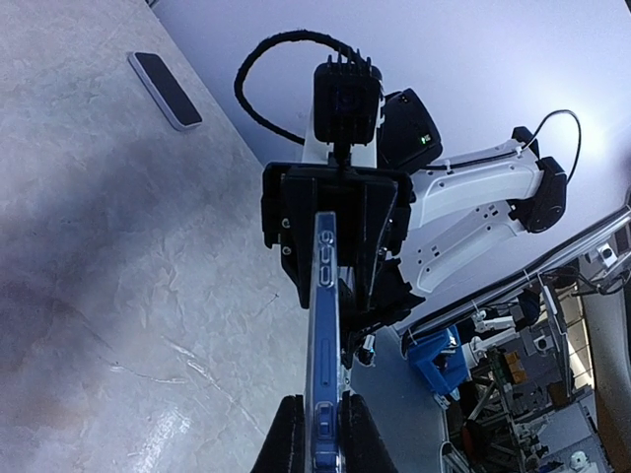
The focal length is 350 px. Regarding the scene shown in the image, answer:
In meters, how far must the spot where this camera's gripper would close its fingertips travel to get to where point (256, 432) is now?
0.262

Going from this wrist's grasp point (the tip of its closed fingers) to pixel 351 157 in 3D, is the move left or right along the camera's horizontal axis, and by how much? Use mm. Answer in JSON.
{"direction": "right", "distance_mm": 22}

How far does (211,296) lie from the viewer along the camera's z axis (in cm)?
35.9

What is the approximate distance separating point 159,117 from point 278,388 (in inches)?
15.09

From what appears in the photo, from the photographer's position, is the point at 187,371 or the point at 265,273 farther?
the point at 265,273

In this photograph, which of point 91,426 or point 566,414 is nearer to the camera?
point 91,426

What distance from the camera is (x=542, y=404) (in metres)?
2.892

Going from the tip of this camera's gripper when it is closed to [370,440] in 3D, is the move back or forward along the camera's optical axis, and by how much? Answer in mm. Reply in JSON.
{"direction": "back", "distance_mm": 27}

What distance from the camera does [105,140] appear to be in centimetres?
31.7

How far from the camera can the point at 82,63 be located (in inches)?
12.75

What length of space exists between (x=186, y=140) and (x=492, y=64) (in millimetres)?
582

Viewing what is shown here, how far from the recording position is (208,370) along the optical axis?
300mm

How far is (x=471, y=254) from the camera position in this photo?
0.493 meters

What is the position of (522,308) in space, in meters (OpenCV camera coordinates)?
(0.509, 0.178, 0.751)

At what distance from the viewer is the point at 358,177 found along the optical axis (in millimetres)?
215

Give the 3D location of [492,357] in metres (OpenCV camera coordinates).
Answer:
(2.095, 1.431, 3.631)

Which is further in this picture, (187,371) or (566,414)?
(566,414)

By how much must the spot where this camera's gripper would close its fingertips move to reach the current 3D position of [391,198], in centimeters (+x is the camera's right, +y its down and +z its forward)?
(4.3, -7.4, 10.9)

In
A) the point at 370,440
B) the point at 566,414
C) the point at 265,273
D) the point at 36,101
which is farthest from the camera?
the point at 566,414

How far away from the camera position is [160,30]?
0.545m

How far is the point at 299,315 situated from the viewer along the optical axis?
1.634 feet

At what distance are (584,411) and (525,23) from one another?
12.627ft

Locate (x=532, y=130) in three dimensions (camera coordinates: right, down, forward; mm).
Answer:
(451, -222, 608)

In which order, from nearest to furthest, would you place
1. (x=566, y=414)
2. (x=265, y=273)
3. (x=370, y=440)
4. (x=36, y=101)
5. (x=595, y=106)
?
(x=370, y=440) < (x=36, y=101) < (x=265, y=273) < (x=595, y=106) < (x=566, y=414)

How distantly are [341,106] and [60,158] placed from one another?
261mm

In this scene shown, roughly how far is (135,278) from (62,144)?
0.150 metres

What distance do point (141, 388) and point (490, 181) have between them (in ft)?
1.317
